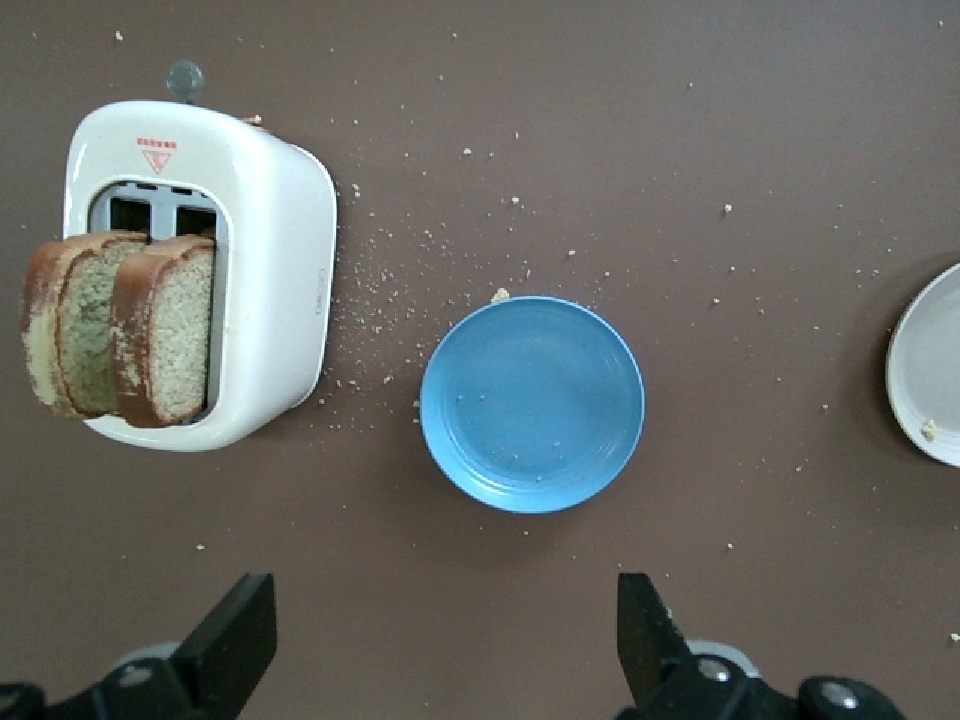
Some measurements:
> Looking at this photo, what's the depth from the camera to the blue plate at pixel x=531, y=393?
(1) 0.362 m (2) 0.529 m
2
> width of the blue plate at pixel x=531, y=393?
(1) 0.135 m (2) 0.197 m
2
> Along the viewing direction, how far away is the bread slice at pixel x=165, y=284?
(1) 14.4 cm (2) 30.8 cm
2
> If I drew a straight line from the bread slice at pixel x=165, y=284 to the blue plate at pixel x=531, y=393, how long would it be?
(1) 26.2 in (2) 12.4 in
2
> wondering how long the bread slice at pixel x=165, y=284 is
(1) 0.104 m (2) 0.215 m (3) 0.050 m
1
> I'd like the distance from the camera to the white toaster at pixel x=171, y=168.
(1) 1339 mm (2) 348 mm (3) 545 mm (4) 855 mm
2
